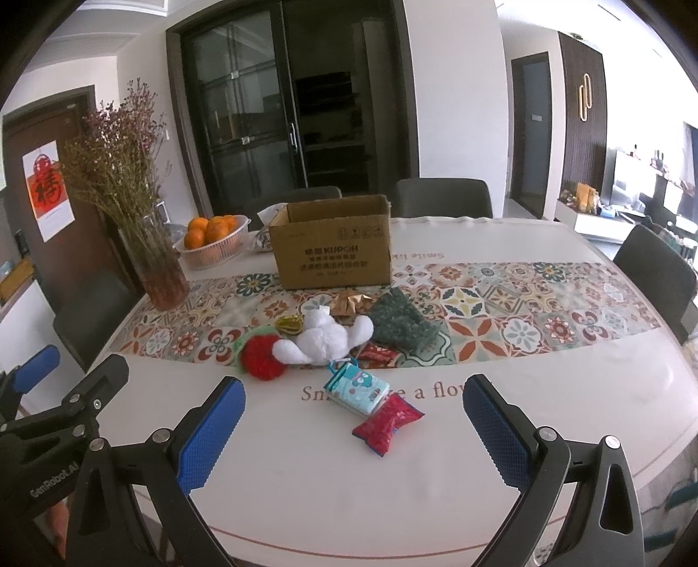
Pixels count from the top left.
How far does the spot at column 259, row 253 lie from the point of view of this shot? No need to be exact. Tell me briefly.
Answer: The depth is 75 centimeters.
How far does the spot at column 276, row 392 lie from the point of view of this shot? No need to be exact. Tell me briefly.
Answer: The depth is 37 centimeters.
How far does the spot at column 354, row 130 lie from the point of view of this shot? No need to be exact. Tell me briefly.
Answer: The depth is 157 centimeters.
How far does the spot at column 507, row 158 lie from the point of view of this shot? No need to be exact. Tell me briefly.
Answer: The depth is 133 centimeters.
